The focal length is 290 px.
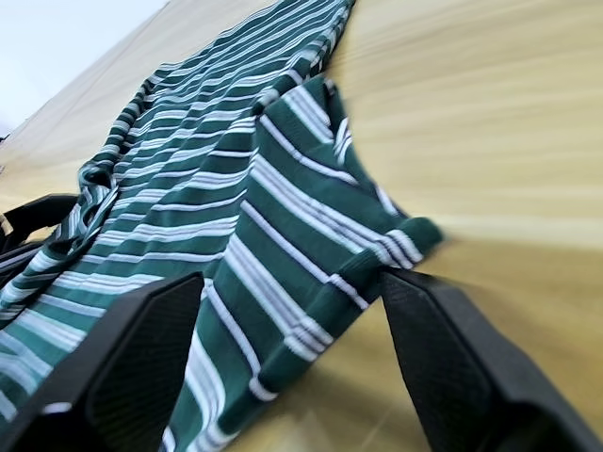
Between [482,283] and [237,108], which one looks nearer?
[482,283]

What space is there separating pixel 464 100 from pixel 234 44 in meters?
0.273

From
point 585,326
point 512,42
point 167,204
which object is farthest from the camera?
point 167,204

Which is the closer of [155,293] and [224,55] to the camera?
[155,293]

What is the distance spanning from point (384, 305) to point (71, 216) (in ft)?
0.974

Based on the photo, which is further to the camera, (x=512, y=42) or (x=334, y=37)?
(x=334, y=37)

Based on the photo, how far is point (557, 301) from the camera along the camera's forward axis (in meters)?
0.076

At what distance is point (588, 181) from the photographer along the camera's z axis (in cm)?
8.3

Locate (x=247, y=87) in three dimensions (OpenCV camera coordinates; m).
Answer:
(-0.041, -0.122, 0.223)

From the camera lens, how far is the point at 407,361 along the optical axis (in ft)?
0.252

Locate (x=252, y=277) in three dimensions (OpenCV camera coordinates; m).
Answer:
(-0.021, 0.015, 0.127)

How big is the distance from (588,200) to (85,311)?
0.839 feet

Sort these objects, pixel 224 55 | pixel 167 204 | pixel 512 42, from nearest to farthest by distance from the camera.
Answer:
pixel 512 42 → pixel 167 204 → pixel 224 55

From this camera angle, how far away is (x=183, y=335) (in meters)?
0.086

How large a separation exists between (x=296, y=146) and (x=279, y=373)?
10.9 centimetres

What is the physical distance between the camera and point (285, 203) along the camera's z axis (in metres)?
0.141

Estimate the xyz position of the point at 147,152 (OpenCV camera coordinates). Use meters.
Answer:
(-0.148, -0.088, 0.276)

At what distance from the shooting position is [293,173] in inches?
5.75

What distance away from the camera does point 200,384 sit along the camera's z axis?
0.118 meters

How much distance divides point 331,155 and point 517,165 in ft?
0.248

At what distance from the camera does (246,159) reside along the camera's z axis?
0.172 meters

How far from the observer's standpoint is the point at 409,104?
0.134m

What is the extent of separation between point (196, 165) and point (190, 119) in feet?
0.242
